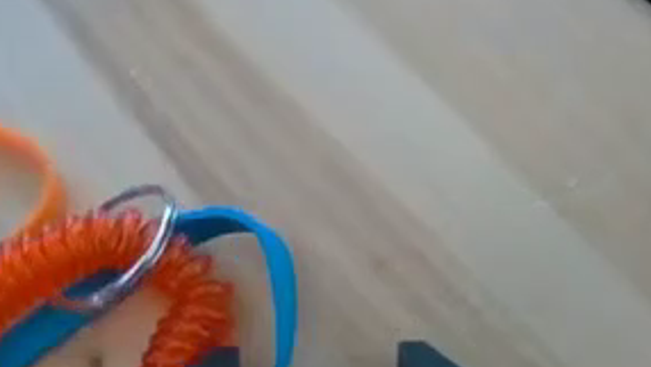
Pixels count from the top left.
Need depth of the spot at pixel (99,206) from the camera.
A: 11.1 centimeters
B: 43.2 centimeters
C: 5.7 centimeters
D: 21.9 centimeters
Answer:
A: 11.1 centimeters
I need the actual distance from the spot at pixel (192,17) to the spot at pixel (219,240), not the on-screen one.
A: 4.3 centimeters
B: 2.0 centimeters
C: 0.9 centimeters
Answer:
A: 4.3 centimeters
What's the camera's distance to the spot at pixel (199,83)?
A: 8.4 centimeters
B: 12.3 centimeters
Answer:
B: 12.3 centimeters
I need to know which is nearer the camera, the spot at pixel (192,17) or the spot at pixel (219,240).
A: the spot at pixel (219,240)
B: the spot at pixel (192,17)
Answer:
A: the spot at pixel (219,240)
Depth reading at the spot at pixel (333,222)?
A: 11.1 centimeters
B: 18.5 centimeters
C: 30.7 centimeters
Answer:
A: 11.1 centimeters
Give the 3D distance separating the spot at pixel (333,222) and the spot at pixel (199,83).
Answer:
3.4 centimeters
